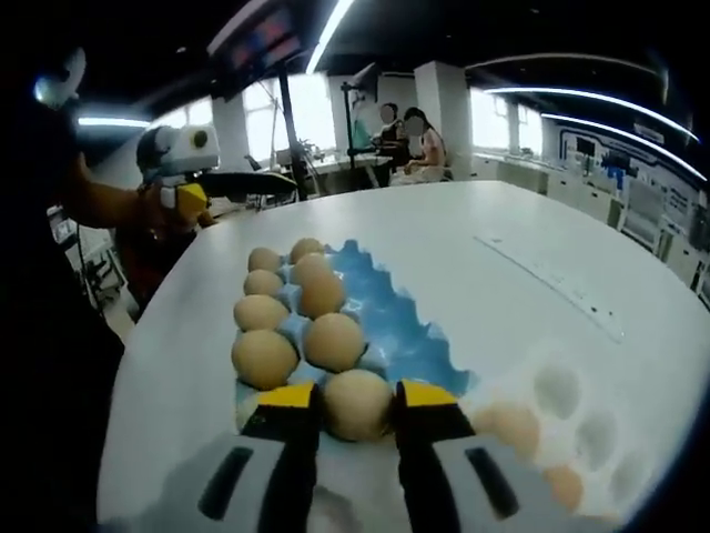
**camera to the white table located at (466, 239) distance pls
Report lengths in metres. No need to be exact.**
0.3 meters

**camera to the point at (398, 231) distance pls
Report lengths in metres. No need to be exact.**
0.4 meters

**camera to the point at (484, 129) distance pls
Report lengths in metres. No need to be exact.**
4.0 meters

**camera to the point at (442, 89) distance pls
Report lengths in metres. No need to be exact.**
2.8 meters

